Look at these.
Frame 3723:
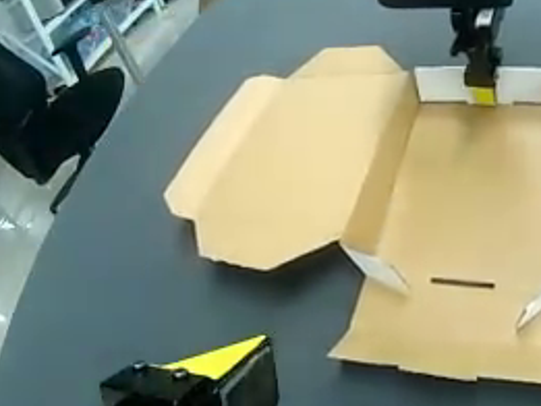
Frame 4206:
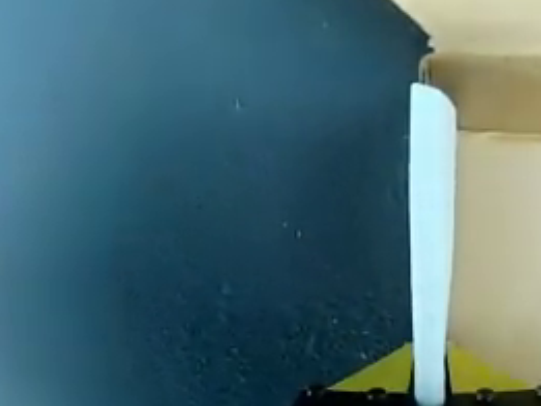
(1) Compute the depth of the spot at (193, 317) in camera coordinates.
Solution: 14.7 centimetres
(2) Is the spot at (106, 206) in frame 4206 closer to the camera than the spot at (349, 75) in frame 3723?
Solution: yes
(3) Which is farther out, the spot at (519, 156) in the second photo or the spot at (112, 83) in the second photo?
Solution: the spot at (112, 83) in the second photo
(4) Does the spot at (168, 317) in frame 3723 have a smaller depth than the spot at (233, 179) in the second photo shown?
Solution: no
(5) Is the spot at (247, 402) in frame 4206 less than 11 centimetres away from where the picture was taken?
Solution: no
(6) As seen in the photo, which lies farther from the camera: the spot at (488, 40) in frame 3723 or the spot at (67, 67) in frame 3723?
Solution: the spot at (67, 67) in frame 3723
